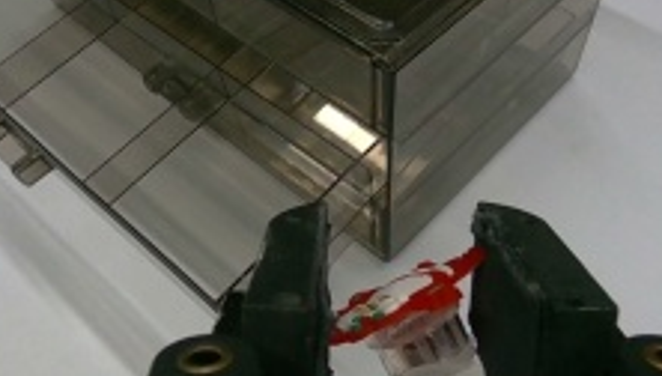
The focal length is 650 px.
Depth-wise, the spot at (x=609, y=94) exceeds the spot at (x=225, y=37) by 6.7 cm.
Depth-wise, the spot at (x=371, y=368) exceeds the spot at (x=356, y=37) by 5.6 cm.
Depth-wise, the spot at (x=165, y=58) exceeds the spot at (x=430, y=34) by 10.1 cm.
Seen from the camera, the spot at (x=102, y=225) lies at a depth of 26.9 cm.
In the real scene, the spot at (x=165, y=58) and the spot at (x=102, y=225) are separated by 7.4 cm, point to point.
